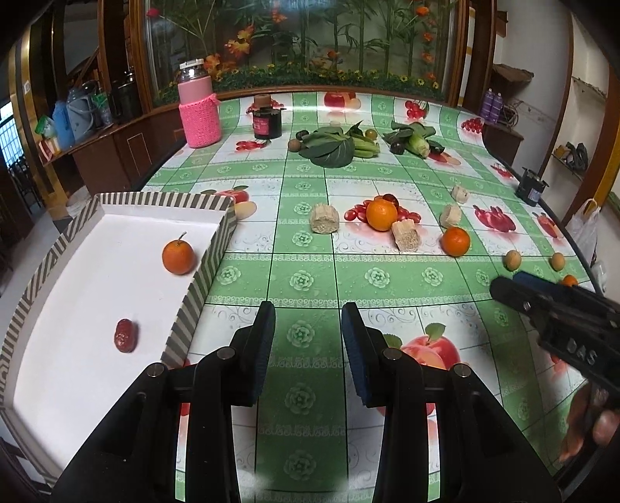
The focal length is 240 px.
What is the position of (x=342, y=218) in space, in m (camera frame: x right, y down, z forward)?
(0.040, -0.038, 0.264)

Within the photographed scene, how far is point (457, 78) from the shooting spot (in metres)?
0.918

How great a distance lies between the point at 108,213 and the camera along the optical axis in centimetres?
25.1

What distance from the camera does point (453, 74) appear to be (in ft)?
3.011

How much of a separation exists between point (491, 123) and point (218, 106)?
152.5 cm

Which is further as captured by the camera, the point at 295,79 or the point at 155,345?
the point at 295,79

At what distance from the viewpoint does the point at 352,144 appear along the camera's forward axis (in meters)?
0.344

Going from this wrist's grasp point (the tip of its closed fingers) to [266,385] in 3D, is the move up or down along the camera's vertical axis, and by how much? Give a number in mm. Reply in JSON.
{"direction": "down", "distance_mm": 56}

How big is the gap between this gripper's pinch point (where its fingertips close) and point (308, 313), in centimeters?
5.5

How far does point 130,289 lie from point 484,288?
14.09 inches

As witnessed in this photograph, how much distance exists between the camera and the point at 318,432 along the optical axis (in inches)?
4.81

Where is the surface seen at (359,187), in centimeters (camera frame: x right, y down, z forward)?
(7.1, -8.7, 30.7)

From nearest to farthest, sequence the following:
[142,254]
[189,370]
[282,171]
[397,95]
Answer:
[189,370] → [142,254] → [282,171] → [397,95]

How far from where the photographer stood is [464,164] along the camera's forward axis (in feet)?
1.336

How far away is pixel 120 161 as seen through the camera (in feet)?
3.261

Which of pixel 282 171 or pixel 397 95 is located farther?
pixel 397 95

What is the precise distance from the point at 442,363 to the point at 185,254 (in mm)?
232

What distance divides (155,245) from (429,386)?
10.55 inches

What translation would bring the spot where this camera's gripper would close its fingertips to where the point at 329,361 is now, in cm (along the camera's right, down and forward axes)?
(1.6, 4.2, 2.6)

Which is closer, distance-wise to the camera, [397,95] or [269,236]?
[269,236]

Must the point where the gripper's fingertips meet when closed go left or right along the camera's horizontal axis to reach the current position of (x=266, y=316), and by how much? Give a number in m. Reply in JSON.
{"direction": "left", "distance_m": 0.018}

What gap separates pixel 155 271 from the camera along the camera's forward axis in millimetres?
202

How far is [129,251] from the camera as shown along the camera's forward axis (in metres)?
0.215

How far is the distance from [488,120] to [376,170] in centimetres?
141.6

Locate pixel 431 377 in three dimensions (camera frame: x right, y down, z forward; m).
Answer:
(0.044, 0.044, 0.068)

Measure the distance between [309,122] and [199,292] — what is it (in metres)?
0.480

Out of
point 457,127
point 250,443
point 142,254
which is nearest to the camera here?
point 250,443
